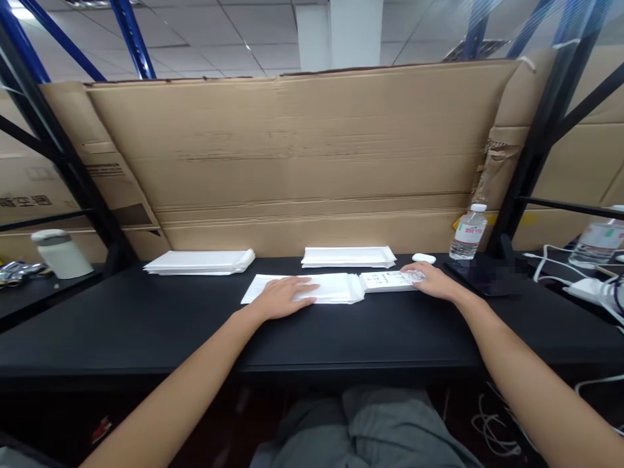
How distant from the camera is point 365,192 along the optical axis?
56.5 cm

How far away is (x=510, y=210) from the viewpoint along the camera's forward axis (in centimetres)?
53.0

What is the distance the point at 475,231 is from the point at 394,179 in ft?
0.91

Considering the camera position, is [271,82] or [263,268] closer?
[271,82]

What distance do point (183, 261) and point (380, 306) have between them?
537mm

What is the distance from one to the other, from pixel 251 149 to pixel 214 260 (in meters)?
0.40

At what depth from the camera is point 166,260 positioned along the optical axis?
614 mm

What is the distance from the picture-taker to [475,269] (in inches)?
21.29

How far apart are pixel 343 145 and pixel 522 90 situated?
1.347 ft

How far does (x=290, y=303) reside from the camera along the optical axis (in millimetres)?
399

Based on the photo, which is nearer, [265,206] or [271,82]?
[271,82]

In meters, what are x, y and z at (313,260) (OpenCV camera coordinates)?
(0.007, 0.094, 0.570)

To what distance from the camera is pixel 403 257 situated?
0.58 m

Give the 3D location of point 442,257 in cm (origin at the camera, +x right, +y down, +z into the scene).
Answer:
(39.5, 9.2, 59.3)

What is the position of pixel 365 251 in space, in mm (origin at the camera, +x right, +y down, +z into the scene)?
(157, 66, 585)

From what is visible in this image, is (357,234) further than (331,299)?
Yes

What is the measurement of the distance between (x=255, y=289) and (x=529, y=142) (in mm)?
787

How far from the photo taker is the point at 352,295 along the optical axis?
0.44 metres

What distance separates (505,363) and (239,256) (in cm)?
59.3

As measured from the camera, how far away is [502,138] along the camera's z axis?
0.45m

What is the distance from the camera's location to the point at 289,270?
23.45 inches
